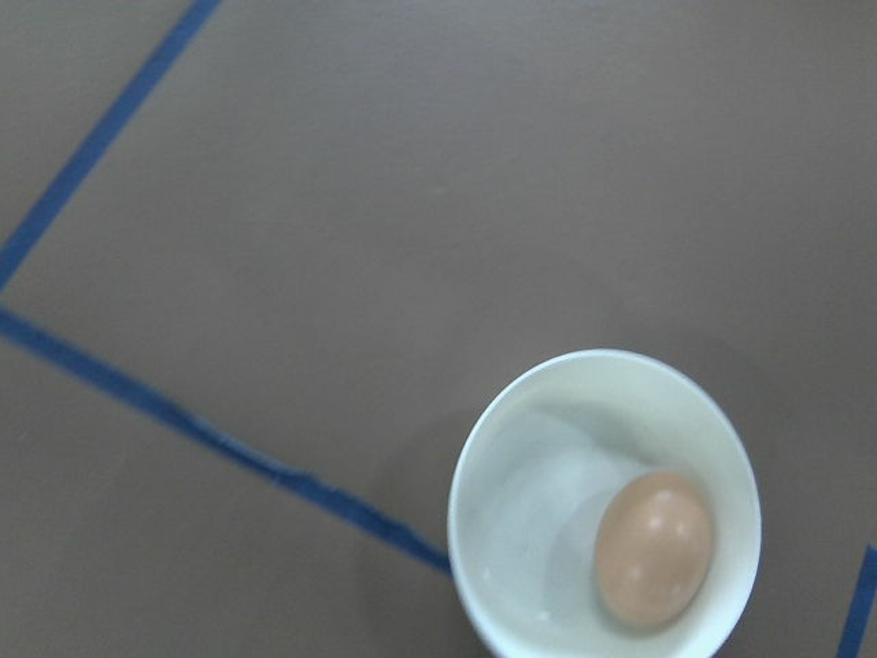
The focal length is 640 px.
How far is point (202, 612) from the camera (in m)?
0.241
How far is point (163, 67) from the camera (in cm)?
28.1
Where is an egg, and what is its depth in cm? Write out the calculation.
Position in the image: (652, 549)
Edge pixels: (638, 627), (668, 473)
Size in pixels = sqrt((668 - 638)**2 + (627 - 473)**2) = 157 px
Physical size ~ 6.0 cm
Distance = focal length * physical size / size in pixels = 640 * 6.0 / 157 = 24.5 cm
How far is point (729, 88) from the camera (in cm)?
32.6
